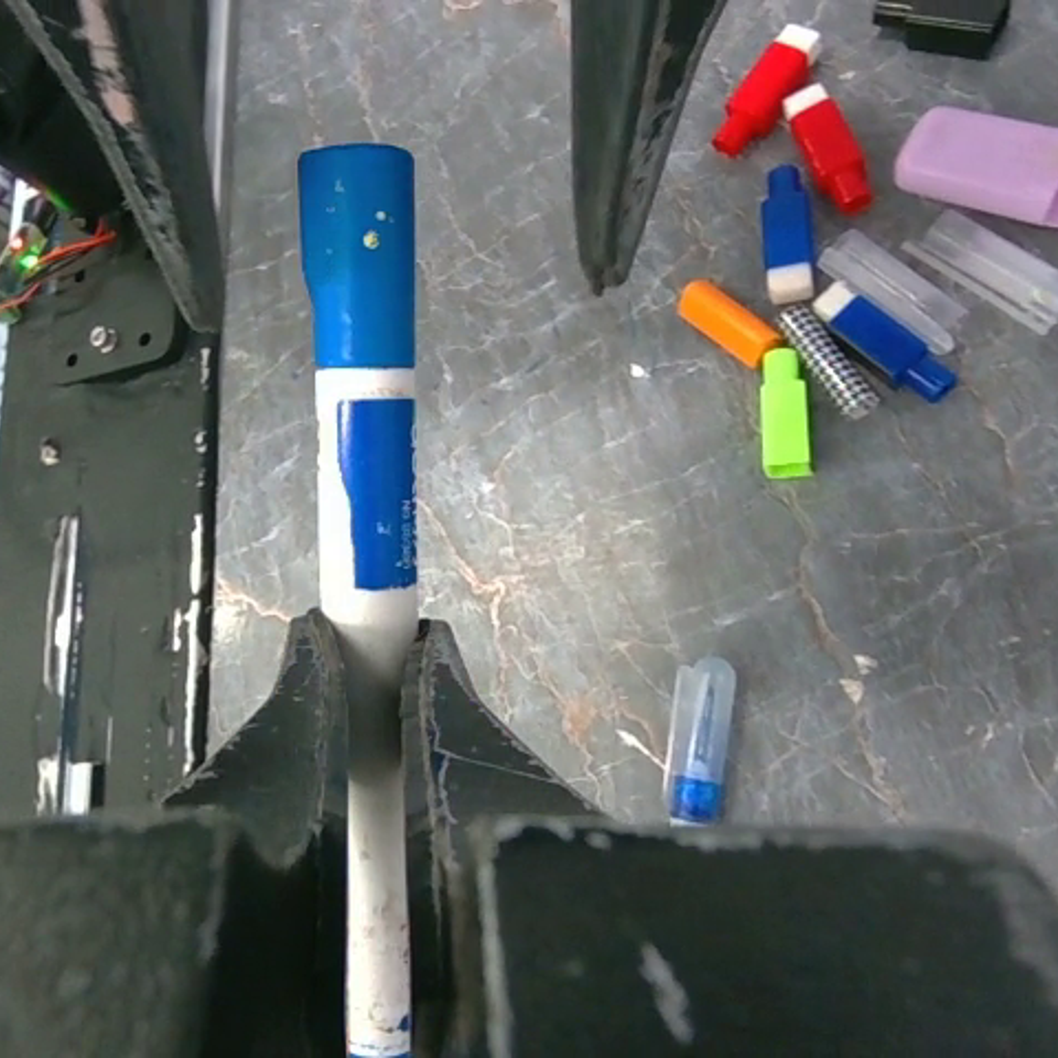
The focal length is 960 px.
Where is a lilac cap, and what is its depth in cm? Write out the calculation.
Location: (986, 164)
Endpoints: (986, 212), (1007, 117)
Size in pixels = √((1007 - 986)² + (212 - 117)²) = 97 px
True size ≈ 2.4 cm
Distance from the camera = focal length × true size / size in pixels = 960 × 2.4 / 97 = 23.8 cm
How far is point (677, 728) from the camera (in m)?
0.26
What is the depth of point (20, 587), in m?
0.39
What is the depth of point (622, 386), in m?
0.29
